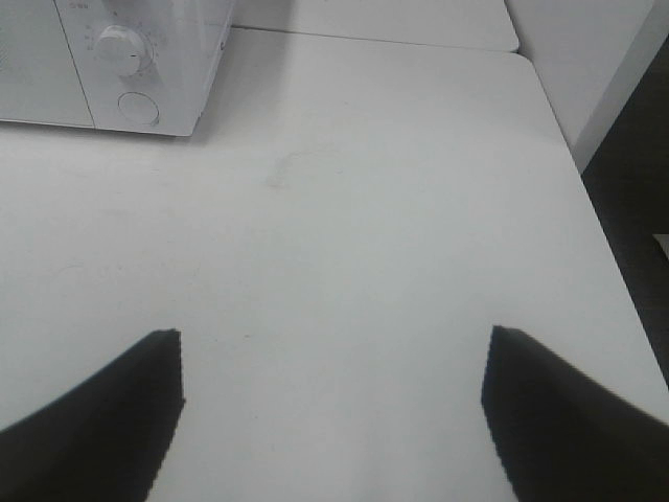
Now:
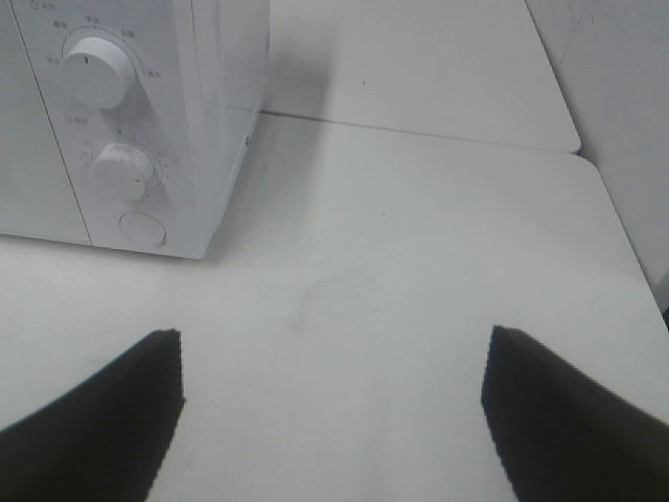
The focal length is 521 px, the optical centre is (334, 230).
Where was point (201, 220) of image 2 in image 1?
[187, 97]
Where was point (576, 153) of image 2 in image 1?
[515, 51]
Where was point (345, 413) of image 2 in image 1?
[316, 243]
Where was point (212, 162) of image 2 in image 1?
[193, 49]
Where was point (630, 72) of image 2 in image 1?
out of view
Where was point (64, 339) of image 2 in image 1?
[81, 200]
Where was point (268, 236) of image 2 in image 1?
[246, 123]
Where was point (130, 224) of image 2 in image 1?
[127, 105]
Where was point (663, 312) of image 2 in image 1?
[582, 174]
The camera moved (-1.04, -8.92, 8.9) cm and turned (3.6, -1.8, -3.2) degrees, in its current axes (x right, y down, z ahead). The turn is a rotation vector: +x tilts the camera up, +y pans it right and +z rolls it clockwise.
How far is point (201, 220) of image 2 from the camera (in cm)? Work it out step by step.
Same point in image 1: (187, 97)
Lens distortion: small
Without the rotation = (187, 97) rotated by (-3.6, 1.8, 3.2) degrees = (213, 125)
Disparity in y = 125 - 220 = -95 px
Pixels from centre = 125 - 230 = -105 px
Depth = (focal length * move down - pixels from centre * move ahead) / disparity = (521 * (-8.92) - (-105) * 8.9) / (-95) = (-4647.32 - (-934.5)) / (-95) = -3712.82 / (-95) = 39.1 cm
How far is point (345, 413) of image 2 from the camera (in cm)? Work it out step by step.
Same point in image 1: (316, 243)
Lens distortion: small
Without the rotation = (316, 243) rotated by (-3.6, 1.8, 3.2) degrees = (331, 275)
Disparity in y = 275 - 413 = -138 px
Pixels from centre = 275 - 230 = 45 px
Depth = (focal length * move down - pixels from centre * move ahead) / disparity = (521 * (-8.92) - 45 * 8.9) / (-138) = (-4647.32 - 400.5) / (-138) = -5047.82 / (-138) = 36.6 cm
